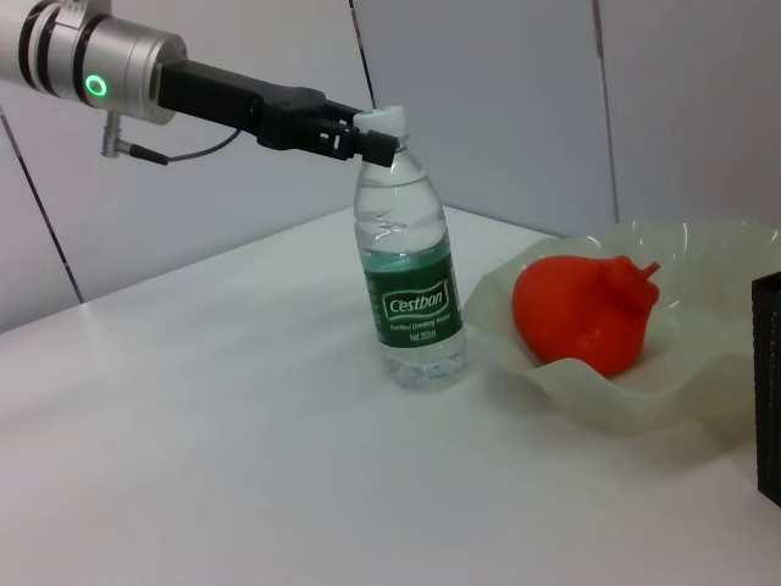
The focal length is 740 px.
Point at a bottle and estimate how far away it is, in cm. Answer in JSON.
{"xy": [399, 214], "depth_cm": 44.5}
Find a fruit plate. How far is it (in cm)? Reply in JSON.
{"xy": [701, 318], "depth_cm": 49.9}
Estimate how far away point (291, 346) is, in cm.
60.7
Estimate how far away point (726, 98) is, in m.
0.485
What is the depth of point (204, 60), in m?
0.816
